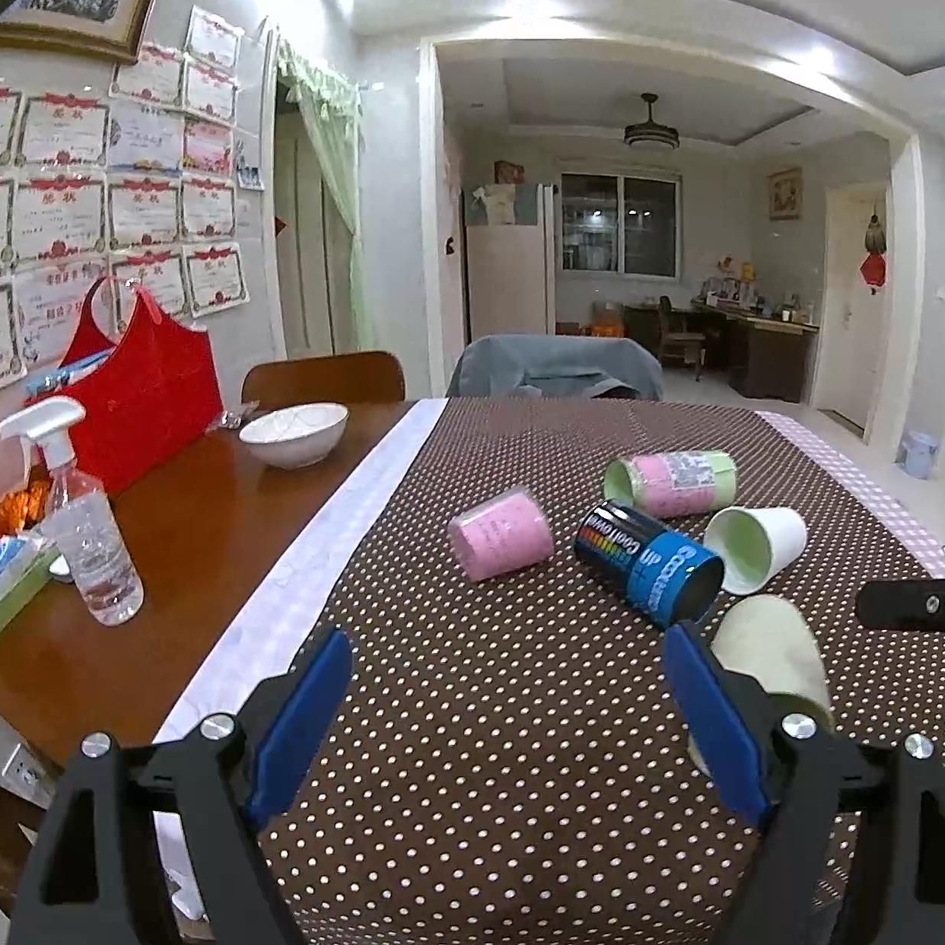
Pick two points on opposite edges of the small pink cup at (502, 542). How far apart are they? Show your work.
True size: about 6.1 cm
Endpoints: (483, 502), (516, 570)
Apparent size = sqrt((516 - 483)^2 + (570 - 502)^2) = 76 px
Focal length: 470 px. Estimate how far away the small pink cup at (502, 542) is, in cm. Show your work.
Distance from the camera = focal length * true size / apparent size = 470 * 6.1 / 76 = 37.7 cm
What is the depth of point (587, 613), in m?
0.35
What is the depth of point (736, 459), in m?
0.61
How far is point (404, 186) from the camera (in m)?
1.98
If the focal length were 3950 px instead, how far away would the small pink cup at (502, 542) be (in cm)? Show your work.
Distance from the camera = focal length * true size / apparent size = 3950 * 6.1 / 76 = 317.0 cm
